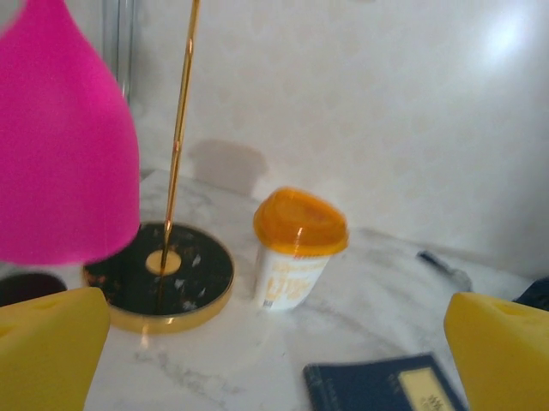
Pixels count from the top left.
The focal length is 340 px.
Operator: How much is the distance from point 148,296 to point 175,31? Measure in millimetres. Roughly is fine. Spell it out.
Robot: three hundred seventy millimetres
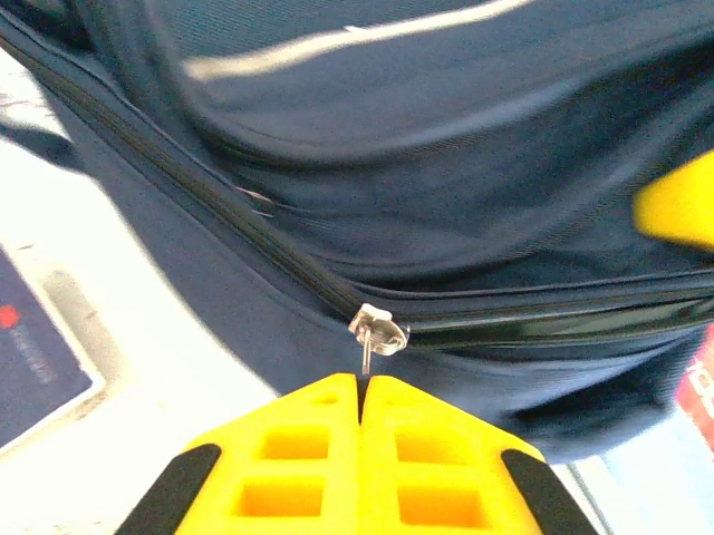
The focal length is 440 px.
Operator: How much is the distance from point 42,186 to point 358,433? Measure in millimetres. Roughly is fine. Spell it out.
Robot: one hundred ninety-five millimetres
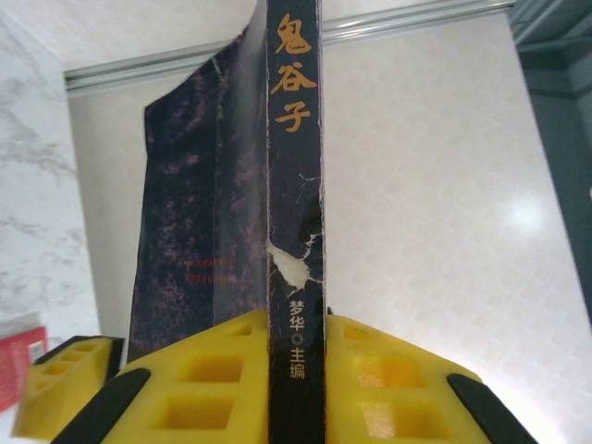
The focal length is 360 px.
Operator: How much is the distance from point 530,60 to point 55,166? Measure in millimetres. Roughly is fine. Spell it out.
Robot: two thousand eight hundred eighty-seven millimetres
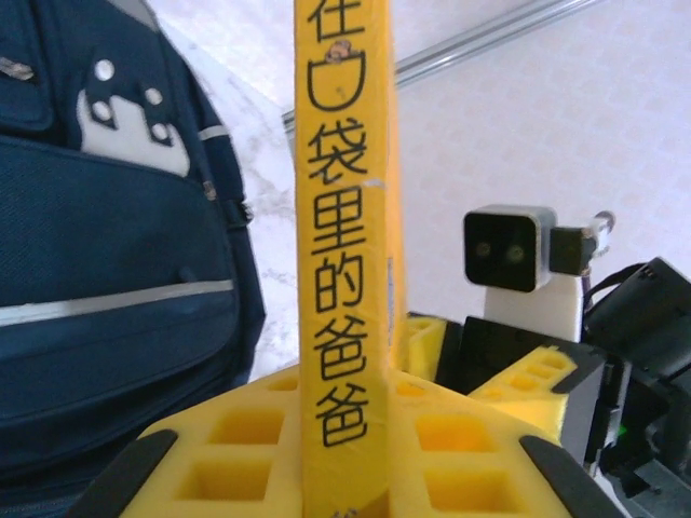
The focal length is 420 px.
Operator: How much is the distance from point 592,139 to point 402,112? Measure in millimetres. Roughly is fine. Spell it out.
Robot: three hundred twenty-seven millimetres
